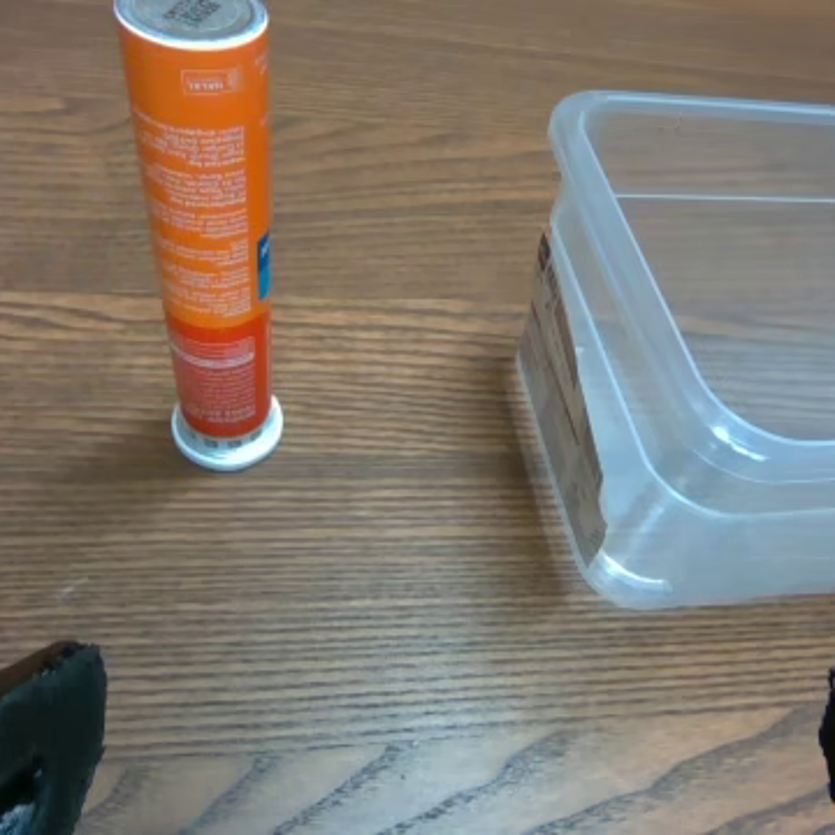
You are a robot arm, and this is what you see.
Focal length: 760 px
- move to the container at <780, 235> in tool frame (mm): right 116 / up 12 / forward 205
